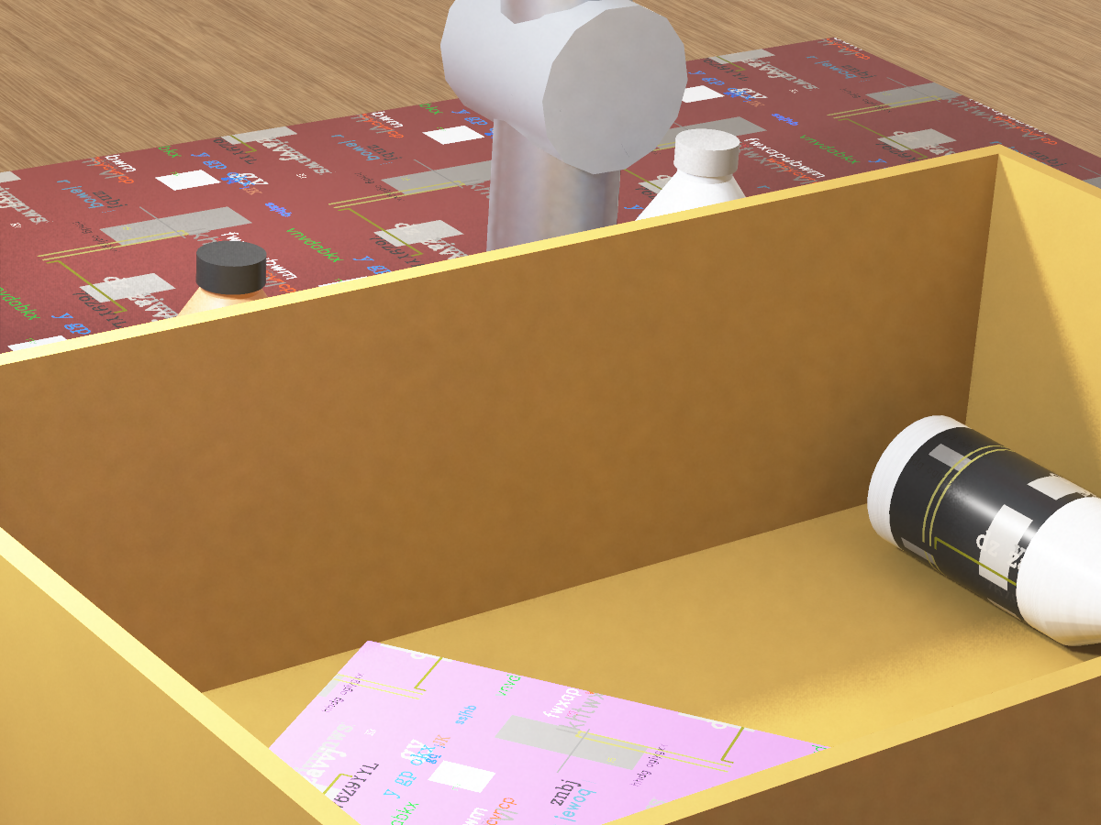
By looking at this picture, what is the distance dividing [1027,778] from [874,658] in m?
0.359

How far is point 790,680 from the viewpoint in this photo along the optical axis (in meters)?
1.406

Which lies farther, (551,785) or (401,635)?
(401,635)

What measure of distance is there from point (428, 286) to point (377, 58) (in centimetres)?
318.6

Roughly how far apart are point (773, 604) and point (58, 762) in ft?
1.492

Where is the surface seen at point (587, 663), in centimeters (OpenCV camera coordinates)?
(1.6, 10.7, 141.0)

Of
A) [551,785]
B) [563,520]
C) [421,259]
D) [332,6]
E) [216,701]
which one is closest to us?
[551,785]

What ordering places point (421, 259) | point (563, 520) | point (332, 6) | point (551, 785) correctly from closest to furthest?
point (551, 785), point (563, 520), point (421, 259), point (332, 6)

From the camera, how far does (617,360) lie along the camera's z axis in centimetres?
143.8

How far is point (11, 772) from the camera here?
1.133m

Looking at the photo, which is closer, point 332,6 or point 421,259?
point 421,259

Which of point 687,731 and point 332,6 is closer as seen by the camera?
point 687,731

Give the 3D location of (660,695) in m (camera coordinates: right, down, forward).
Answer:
(0.046, 0.119, 1.388)

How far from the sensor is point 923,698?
4.589 ft

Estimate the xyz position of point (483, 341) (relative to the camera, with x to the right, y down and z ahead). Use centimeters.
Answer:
(-2.8, -3.0, 138.7)

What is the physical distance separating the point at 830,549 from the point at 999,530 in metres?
0.106

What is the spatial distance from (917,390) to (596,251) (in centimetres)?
22.7

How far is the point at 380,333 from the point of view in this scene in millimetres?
1352

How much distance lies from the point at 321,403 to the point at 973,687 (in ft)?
1.004

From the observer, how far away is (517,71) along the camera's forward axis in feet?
5.223

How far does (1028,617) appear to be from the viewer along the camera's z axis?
1440 millimetres

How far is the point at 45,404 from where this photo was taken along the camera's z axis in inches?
49.83

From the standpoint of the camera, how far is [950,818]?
3.457 feet
